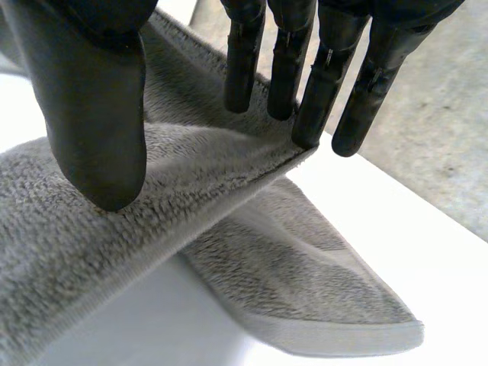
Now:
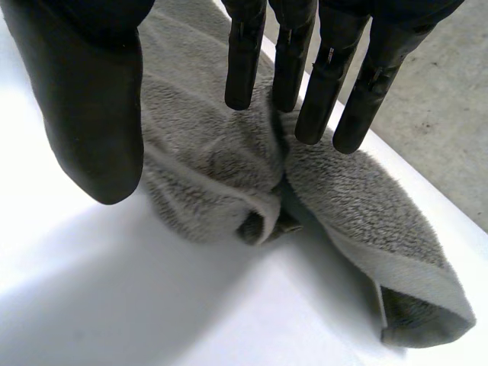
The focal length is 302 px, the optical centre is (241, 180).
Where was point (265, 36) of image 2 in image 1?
hidden
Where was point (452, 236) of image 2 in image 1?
out of view
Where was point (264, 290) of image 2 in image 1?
out of view
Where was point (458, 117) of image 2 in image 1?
[482, 158]
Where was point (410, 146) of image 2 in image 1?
[435, 191]
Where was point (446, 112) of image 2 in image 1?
[467, 154]
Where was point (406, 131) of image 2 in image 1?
[428, 176]
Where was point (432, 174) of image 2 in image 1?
[464, 218]
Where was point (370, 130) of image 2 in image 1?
[390, 178]
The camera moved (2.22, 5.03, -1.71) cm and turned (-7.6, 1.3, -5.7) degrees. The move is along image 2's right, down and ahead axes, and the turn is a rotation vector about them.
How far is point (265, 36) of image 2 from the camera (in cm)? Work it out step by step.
In image 1: hidden, so can't triangulate
Estimated depth ≈ 76.1 cm
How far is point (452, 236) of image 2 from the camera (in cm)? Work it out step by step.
In image 1: out of view, so can't triangulate
Estimated depth ≈ 45.4 cm
